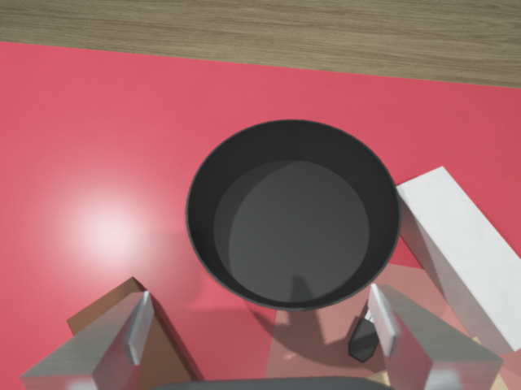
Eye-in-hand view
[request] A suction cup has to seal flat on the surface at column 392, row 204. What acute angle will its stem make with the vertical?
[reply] 77 deg.
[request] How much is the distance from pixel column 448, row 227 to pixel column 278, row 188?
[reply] 124 mm.
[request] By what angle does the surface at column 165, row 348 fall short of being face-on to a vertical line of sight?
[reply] 0 deg.
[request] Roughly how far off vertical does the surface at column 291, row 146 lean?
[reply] 21 deg.
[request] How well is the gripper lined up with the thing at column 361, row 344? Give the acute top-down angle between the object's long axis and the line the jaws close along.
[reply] 57 deg.
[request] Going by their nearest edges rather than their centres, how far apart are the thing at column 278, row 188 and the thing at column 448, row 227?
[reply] 4 mm.
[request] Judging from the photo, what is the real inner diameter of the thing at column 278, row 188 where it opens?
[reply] 140 mm.
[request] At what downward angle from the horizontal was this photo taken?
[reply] 61 deg.
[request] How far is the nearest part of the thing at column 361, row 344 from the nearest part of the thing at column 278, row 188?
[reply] 16 mm.
